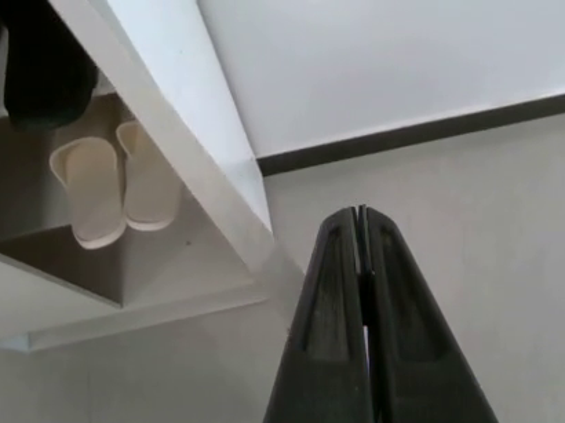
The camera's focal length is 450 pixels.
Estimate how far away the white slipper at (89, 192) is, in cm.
61.7
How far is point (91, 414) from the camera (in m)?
0.901
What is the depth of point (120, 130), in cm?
62.9
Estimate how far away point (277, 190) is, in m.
0.993
